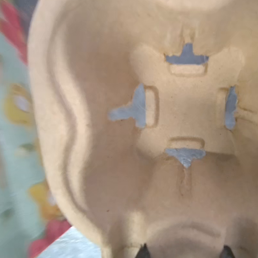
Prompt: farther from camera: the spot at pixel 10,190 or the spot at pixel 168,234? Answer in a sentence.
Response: Of the spot at pixel 10,190 and the spot at pixel 168,234, the one with the larger depth is the spot at pixel 10,190.

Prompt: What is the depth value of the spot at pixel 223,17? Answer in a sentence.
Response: The z-distance from the camera to the spot at pixel 223,17 is 72 millimeters.

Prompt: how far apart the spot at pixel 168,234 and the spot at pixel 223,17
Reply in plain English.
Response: Straight-line distance, the spot at pixel 168,234 to the spot at pixel 223,17: 77 millimeters.

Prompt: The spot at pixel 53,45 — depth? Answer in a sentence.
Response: The z-distance from the camera to the spot at pixel 53,45 is 82 millimeters.

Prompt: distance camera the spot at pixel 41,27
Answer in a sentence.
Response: Seen from the camera, the spot at pixel 41,27 lies at a depth of 80 millimeters.

